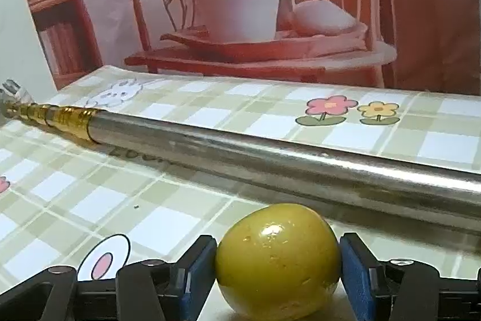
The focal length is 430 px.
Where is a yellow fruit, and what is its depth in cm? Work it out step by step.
Location: (276, 260)
Edge pixels: (219, 283), (337, 244)
Size in pixels = √((337 - 219)² + (283 - 244)²) = 124 px
Real size ≈ 4.2 cm
Depth = focal length · real size / size in pixels = 430 · 4.2 / 124 = 14.6 cm
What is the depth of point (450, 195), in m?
0.198
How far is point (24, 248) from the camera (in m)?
0.262
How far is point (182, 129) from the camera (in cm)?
31.0
